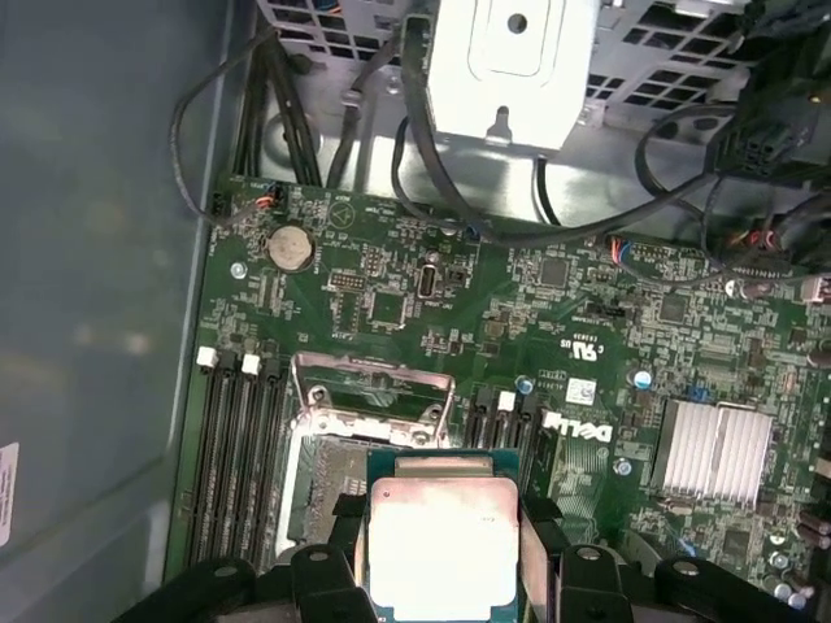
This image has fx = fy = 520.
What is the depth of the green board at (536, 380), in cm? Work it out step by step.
Real span: about 30.5 cm
Endpoints: (199, 306), (817, 442)
Span in the image = sqrt((817 - 199)^2 + (442 - 306)^2) = 633 px
Distance from the camera = focal length * real span / span in the image = 520 * 30.5 / 633 = 25.1 cm
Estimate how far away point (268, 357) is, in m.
0.245
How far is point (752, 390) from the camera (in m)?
0.243
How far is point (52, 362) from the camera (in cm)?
15.4
